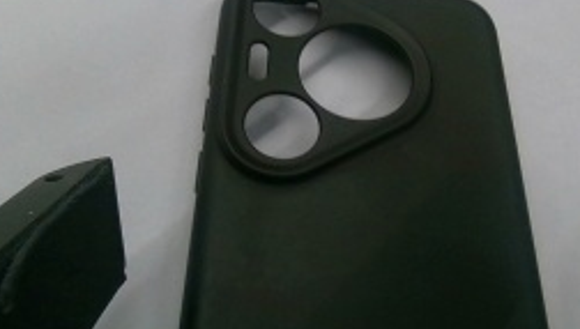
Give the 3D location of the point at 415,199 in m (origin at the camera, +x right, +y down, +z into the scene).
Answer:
(0.029, 0.008, 0.114)

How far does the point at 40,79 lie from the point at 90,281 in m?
0.074

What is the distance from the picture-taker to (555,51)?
5.97 inches

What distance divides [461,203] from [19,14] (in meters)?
0.129

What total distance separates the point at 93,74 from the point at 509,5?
12.8 cm

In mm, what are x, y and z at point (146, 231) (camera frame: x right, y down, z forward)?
(-33, 16, 117)

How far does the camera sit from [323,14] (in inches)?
5.29

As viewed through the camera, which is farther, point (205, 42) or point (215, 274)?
point (205, 42)

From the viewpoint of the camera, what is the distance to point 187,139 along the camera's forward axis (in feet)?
0.421

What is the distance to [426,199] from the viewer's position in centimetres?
11.5

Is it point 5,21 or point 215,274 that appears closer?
point 215,274

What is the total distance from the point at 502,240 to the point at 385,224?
0.028 metres

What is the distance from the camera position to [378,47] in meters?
0.145

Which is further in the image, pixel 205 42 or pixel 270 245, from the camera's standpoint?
pixel 205 42

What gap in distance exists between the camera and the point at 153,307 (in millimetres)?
110

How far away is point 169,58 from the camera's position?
13.9 cm

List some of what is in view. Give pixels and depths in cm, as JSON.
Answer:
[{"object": "case", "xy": [360, 274], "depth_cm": 10.6}]

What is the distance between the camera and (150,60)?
0.138m
